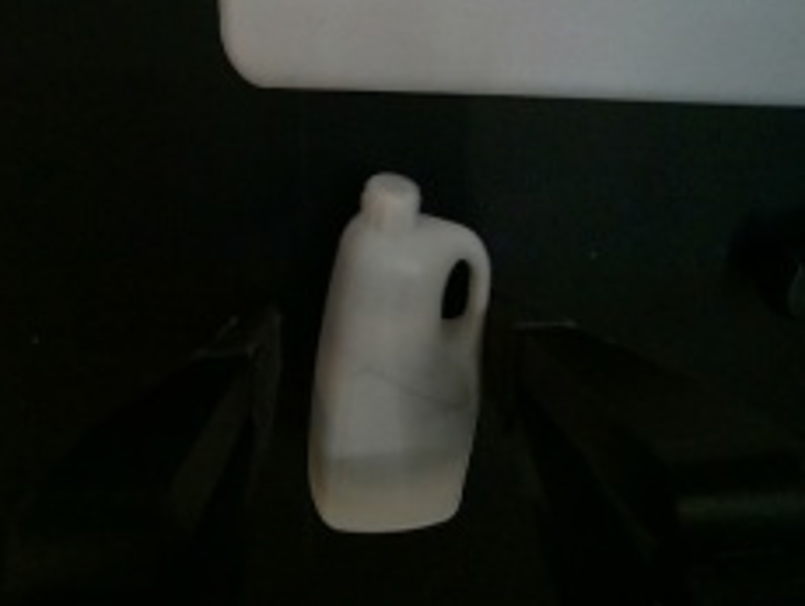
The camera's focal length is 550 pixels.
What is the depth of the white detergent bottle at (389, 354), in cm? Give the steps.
Real size: about 3.8 cm
Edges: (321, 348), (478, 364)
Size in the image = sqrt((478 - 321)^2 + (364 - 348)^2) = 158 px
Distance = focal length * real size / size in the image = 550 * 3.8 / 158 = 13.2 cm
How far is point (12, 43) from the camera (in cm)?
11.2
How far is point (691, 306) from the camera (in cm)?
16.7
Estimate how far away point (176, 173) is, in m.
0.127
